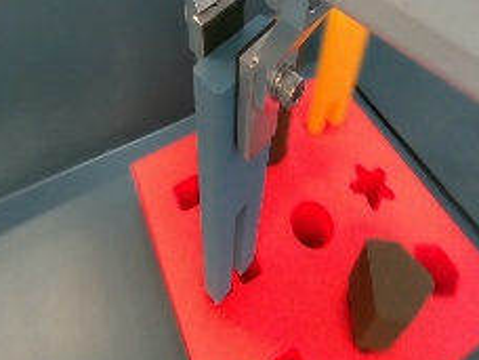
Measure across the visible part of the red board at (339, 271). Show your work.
Actual size ≈ 23.4 cm
Endpoints: (178, 322), (461, 233)
Apparent size = √((461 - 178)² + (322 - 233)²) = 297 px
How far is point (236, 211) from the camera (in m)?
0.188
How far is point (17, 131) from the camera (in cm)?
32.9
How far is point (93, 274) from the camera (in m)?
0.308
